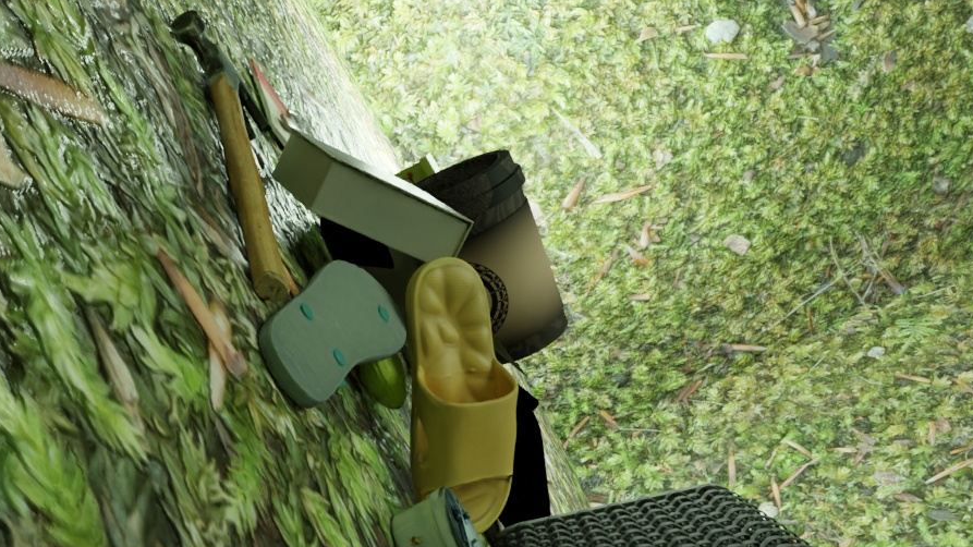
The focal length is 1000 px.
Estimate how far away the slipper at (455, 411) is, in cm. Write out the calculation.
Edge pixels: (467, 262), (476, 529)
Actual size parallel to the image plane ≈ 24.7 cm
Size in pixels = √((476 − 467)² + (529 − 262)²) = 267 px
Distance = focal length × actual size ÷ size in pixels = 1000 × 24.7 ÷ 267 = 92.5 cm
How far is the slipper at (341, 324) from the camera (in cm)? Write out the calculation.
Edge pixels: (270, 373), (390, 295)
Actual size parallel to the image plane ≈ 11.9 cm
Size in pixels = √((390 − 270)² + (373 − 295)²) = 143 px
Distance = focal length × actual size ÷ size in pixels = 1000 × 11.9 ÷ 143 = 83.2 cm
